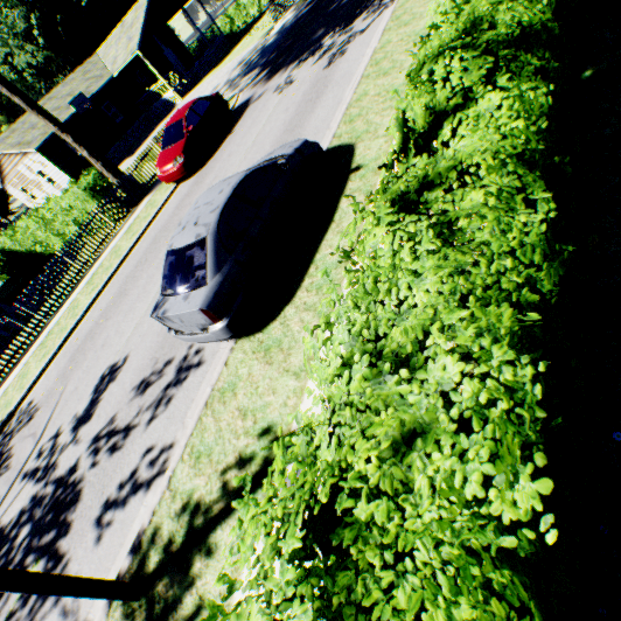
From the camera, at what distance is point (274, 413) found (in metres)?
4.94

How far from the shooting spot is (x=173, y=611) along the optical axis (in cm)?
415

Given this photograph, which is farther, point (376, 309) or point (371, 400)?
point (376, 309)

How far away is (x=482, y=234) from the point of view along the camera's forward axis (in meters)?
2.29

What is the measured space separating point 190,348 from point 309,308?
118 inches

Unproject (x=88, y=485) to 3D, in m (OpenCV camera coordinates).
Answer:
(-3.93, 3.10, 6.83)

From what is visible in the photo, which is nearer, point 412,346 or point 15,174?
point 412,346

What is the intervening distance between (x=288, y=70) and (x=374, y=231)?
17.0 metres

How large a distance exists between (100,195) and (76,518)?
52.3ft

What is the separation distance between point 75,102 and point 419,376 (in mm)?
37802

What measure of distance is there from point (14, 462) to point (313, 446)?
10.6 metres

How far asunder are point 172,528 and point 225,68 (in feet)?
108

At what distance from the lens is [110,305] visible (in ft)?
39.5

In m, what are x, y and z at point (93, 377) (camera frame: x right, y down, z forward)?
(-5.28, 1.65, 9.44)

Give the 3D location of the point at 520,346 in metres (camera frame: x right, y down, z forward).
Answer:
(1.05, 0.18, 1.81)

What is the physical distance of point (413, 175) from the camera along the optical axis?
2.82 m

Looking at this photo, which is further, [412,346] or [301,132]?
[301,132]

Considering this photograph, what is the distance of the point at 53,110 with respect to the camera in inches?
1263

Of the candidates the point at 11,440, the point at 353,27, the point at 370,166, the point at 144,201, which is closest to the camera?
the point at 370,166

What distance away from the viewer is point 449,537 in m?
1.40

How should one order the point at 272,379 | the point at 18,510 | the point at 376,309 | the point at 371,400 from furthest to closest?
the point at 18,510 → the point at 272,379 → the point at 376,309 → the point at 371,400

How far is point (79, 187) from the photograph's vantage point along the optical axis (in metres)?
16.7

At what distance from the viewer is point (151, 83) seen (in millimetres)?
36807
